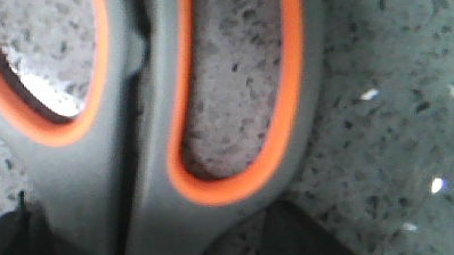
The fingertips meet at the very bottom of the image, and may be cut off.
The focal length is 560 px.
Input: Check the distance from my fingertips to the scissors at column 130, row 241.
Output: From the end effector fingertips to the scissors at column 130, row 241 it is 5 mm.
